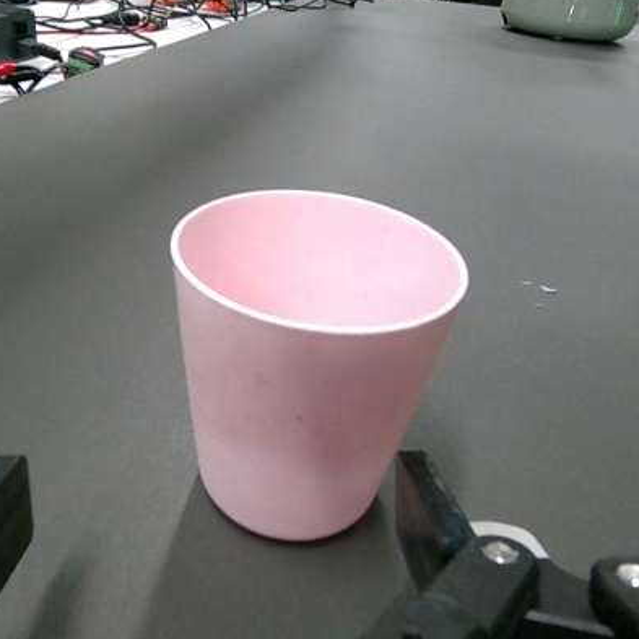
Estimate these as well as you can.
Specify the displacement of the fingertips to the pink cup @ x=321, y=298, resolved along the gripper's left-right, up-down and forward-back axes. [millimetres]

right by 31, then up by 45, then forward by 43

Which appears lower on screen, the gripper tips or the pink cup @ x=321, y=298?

the gripper tips

